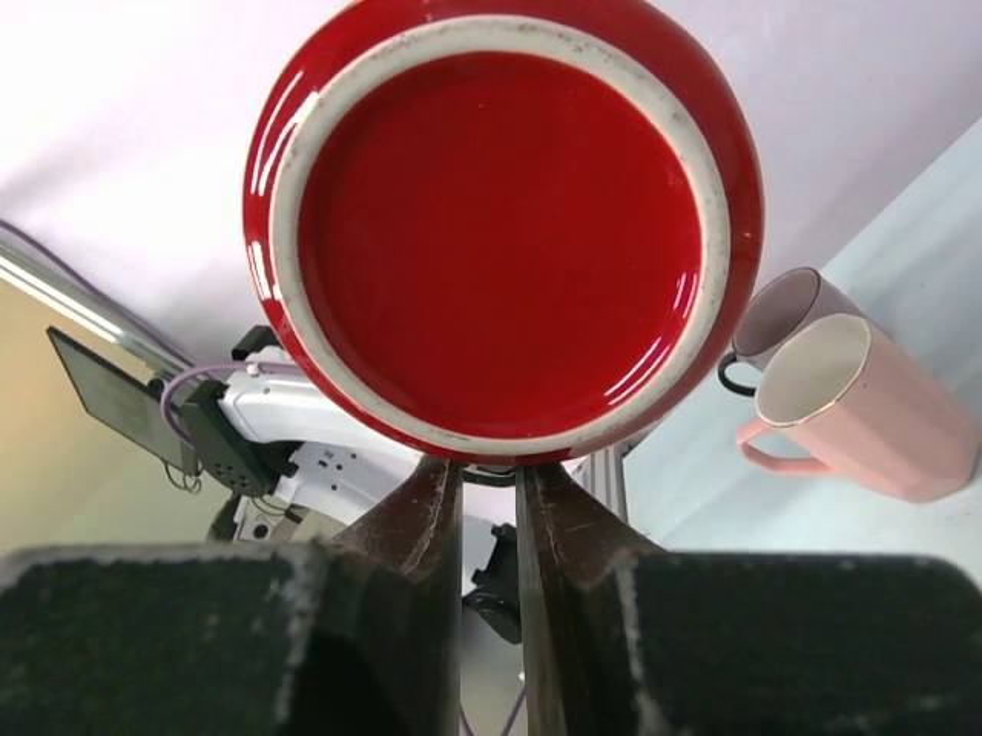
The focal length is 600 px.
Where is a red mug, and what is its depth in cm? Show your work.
Position in the image: (507, 203)
Edge pixels: (246, 232), (760, 232)
Apparent size = 760 - 246 = 514 px
Actual size: about 8.5 cm
Depth = focal length * actual size / apparent size = 600 * 8.5 / 514 = 9.9 cm
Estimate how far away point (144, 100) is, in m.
0.709
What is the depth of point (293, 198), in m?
0.095
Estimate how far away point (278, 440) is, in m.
0.496
